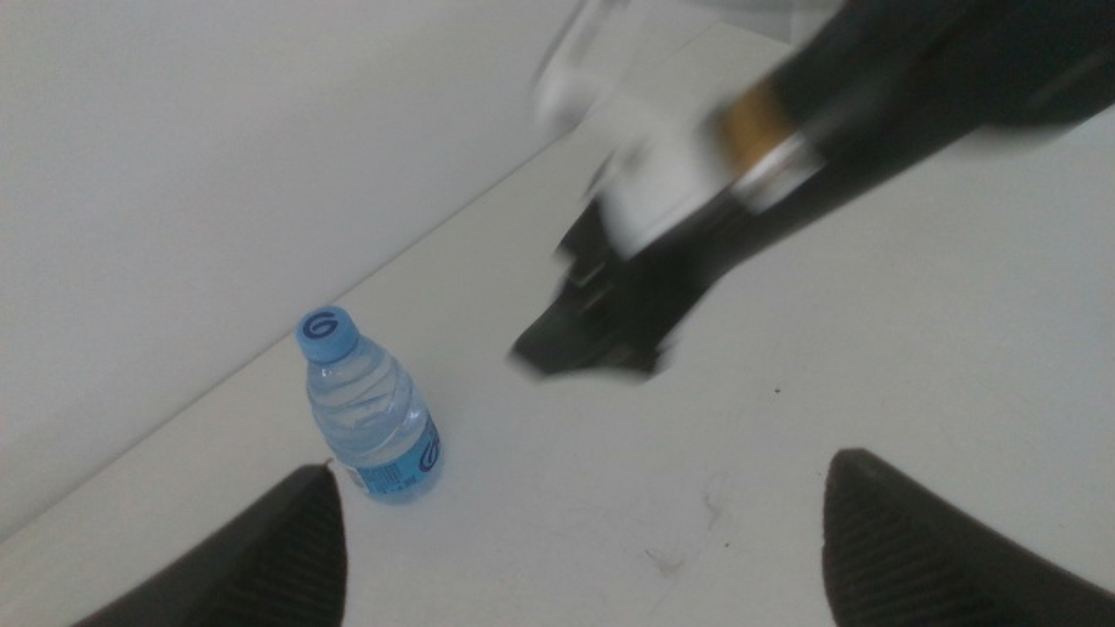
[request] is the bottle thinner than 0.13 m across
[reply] yes
